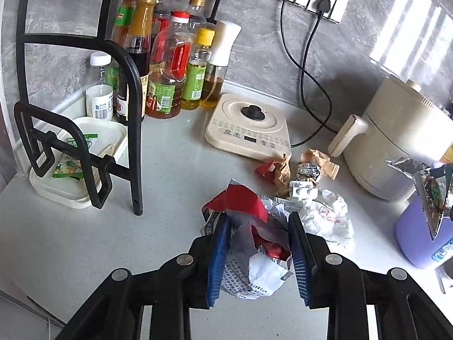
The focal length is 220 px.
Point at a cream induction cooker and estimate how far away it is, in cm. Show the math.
Location: (242, 126)
Endpoints: (211, 117), (289, 139)
Span in the image = √((289 - 211)² + (139 - 117)²) = 81 px
Physical span ≈ 16.7 cm
Depth = focal length × physical span / span in the image = 220 × 16.7 / 81 = 45.4 cm
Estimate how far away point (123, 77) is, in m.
0.304
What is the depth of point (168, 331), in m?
0.044
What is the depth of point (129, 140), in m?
0.177
